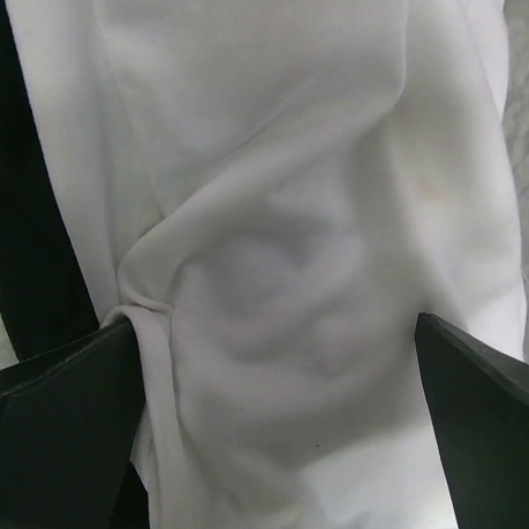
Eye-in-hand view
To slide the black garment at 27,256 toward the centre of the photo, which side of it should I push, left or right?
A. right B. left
B

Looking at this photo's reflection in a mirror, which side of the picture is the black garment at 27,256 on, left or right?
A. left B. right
B

